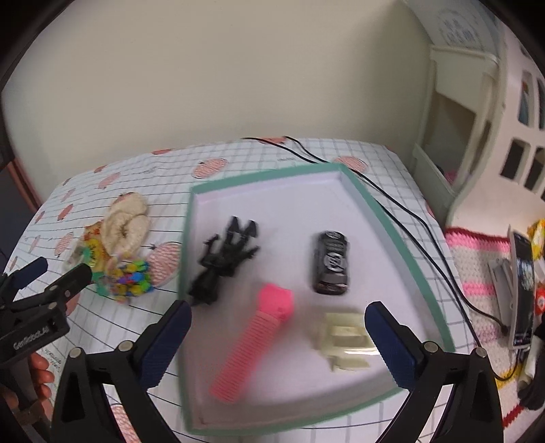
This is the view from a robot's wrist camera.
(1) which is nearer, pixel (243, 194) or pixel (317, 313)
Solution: pixel (317, 313)
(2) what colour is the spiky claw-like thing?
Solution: black
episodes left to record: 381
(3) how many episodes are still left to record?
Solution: there are 381 episodes left to record.
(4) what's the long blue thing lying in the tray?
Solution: there's no long blue thing in the tray, the long one there is pink.
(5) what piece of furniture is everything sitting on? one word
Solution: table
